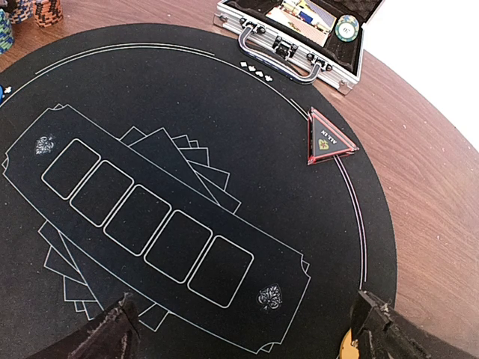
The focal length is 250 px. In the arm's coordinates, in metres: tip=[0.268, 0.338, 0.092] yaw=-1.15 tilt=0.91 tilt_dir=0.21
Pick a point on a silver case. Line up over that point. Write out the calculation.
Silver case: pixel (343, 80)
Spot straight below the gripper: (216, 306)
Gap right in the picture ~ 0.147 m
Gap up in the picture ~ 0.246 m
Picture right, in the arm's axes = (cos(yaw), sin(yaw)) = (cos(-1.15), sin(-1.15)) = (0.408, -0.913)
Picture up, in the arm's axes = (-sin(yaw), cos(yaw)) = (0.913, 0.408)
Move = gap right * picture right + gap up * picture up = 0.147 * (0.408, -0.913) + 0.246 * (0.913, 0.408) = (0.285, -0.034) m
Goal = tip + move = (0.268, 0.338) + (0.285, -0.034) = (0.553, 0.304) m
Length of the move = sqrt(0.285**2 + (-0.034)**2) = 0.287 m
Lined up to begin with (within 0.02 m)? 0.287 >= 0.02, so no
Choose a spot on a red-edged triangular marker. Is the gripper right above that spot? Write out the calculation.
Red-edged triangular marker: pixel (328, 142)
Spot straight below the gripper: (216, 306)
Gap right in the picture ~ 0.109 m
Gap up in the picture ~ 0.151 m
Picture right, in the arm's axes = (cos(yaw), sin(yaw)) = (cos(-1.15), sin(-1.15)) = (0.408, -0.913)
Picture up, in the arm's axes = (-sin(yaw), cos(yaw)) = (0.913, 0.408)
Move = gap right * picture right + gap up * picture up = 0.109 * (0.408, -0.913) + 0.151 * (0.913, 0.408) = (0.182, -0.038) m
Goal = tip + move = (0.268, 0.338) + (0.182, -0.038) = (0.450, 0.300) m
Length of the move = sqrt(0.182**2 + (-0.038)**2) = 0.186 m
Lined up (within 0.02 m)? 0.186 >= 0.02, so no
